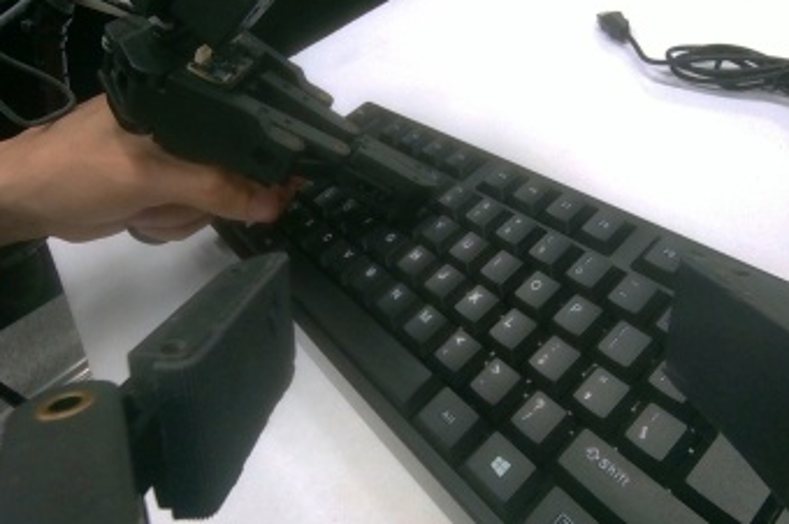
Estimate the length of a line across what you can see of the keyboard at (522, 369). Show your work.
True size ≈ 12.6 cm
Edges: (419, 461), (674, 235)
Apparent size = √((674 − 419)² + (461 − 235)²) = 341 px
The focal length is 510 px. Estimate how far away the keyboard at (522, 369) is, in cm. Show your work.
Distance = focal length × true size ÷ apparent size = 510 × 12.6 ÷ 341 = 18.8 cm
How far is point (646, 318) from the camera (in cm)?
17.4
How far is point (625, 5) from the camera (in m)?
0.379
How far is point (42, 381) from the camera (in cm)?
116.1
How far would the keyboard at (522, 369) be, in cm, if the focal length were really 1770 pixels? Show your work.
Distance = focal length × true size ÷ apparent size = 1770 × 12.6 ÷ 341 = 65.4 cm
